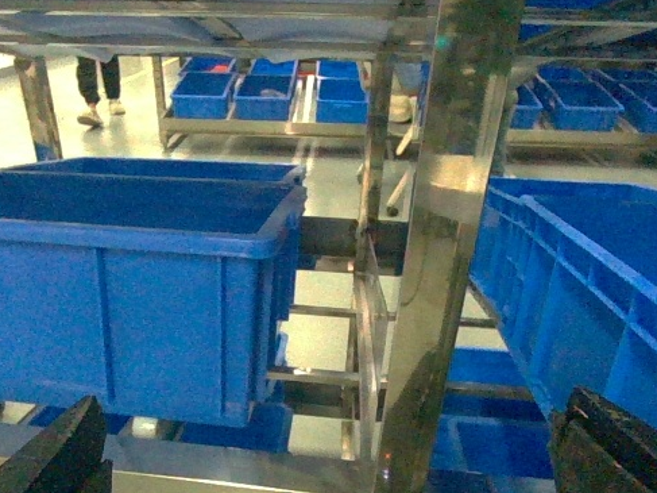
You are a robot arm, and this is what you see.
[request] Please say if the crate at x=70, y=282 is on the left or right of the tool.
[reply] left
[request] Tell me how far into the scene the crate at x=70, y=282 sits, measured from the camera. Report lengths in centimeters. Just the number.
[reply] 44.2
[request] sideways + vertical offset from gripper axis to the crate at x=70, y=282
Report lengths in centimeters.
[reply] 17.9 to the left and 14.7 down
